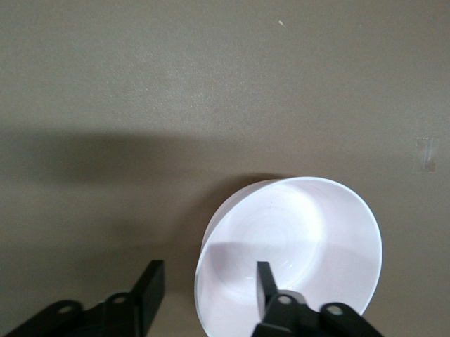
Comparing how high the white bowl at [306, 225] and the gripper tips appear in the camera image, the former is higher.
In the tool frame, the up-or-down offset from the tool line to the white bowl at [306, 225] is 0.7 inches up.
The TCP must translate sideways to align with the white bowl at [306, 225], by 2.8 inches right.
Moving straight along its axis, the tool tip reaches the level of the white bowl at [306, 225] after 1.8 inches.
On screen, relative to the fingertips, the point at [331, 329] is lower.
